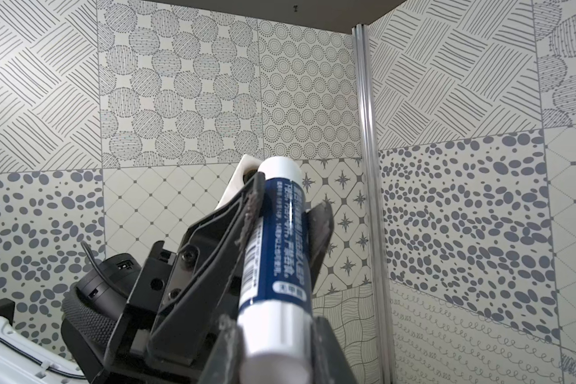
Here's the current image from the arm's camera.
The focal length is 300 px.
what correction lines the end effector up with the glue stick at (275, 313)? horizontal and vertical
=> Right by 0.1 cm and up by 1.5 cm
